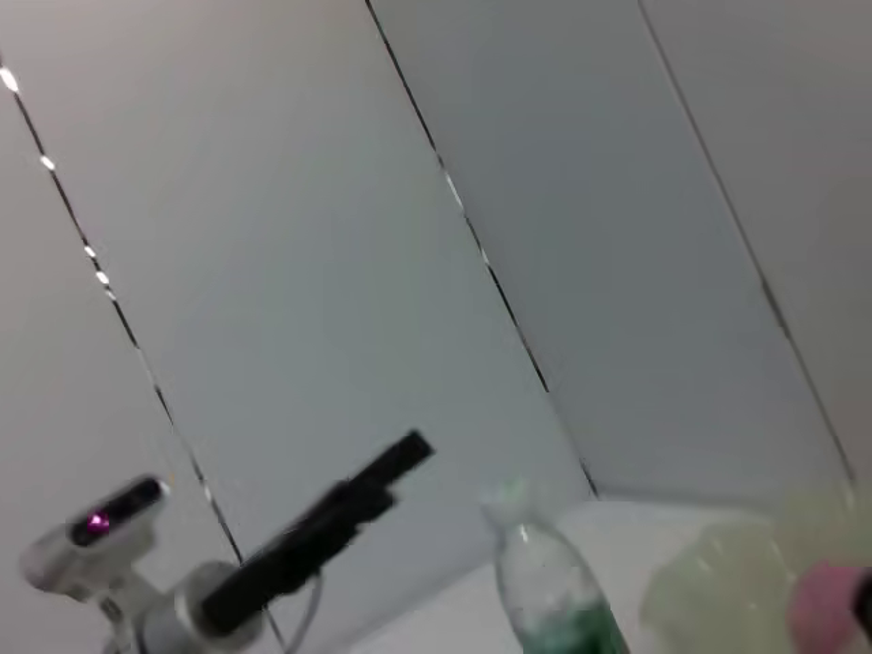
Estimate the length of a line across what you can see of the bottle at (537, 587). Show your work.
Real span ≈ 5.6 cm
Edges: (502, 603), (588, 565)
Span in pixels = √((588 − 502)² + (603 − 565)²) = 94 px
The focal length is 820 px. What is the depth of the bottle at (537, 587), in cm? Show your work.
Distance = focal length × real span / span in pixels = 820 × 5.6 / 94 = 48.9 cm
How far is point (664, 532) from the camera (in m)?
0.84
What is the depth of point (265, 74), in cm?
92.7
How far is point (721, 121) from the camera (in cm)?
60.9
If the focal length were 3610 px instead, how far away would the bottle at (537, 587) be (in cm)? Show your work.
Distance = focal length × real span / span in pixels = 3610 × 5.6 / 94 = 215.1 cm
